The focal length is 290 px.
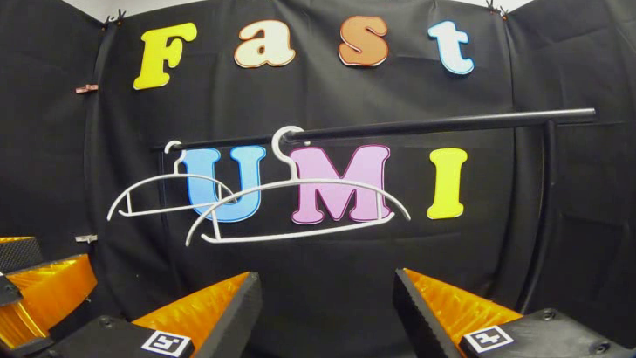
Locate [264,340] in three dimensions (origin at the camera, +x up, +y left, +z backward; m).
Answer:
(-0.810, 0.232, -1.027)

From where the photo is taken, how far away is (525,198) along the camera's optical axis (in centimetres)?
93.7

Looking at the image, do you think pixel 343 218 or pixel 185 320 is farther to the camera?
pixel 343 218

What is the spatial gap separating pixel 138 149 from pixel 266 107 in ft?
1.861

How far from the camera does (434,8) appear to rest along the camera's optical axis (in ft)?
3.421

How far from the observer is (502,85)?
1.029m

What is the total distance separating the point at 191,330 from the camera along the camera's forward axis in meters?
0.094

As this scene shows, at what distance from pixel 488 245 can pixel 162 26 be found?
1.787 m

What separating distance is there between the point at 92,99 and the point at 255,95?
0.766 m

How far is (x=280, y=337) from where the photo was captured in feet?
3.374

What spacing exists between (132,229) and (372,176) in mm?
993

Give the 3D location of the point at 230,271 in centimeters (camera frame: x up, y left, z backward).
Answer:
(-41.7, 33.6, -100.2)

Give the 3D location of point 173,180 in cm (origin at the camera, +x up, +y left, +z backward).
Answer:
(-1.9, 56.2, -98.8)

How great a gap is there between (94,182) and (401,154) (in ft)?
4.171

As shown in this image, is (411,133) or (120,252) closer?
(411,133)

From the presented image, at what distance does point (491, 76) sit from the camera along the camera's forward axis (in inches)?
40.51

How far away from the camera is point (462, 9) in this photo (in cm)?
105.4

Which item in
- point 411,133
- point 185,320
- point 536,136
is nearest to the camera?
point 185,320

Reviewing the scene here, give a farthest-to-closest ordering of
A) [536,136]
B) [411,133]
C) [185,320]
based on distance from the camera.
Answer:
1. [536,136]
2. [411,133]
3. [185,320]

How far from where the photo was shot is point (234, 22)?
0.964 meters

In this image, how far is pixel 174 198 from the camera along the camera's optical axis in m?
0.995

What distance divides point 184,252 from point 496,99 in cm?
151.7

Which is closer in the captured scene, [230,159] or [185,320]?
[185,320]
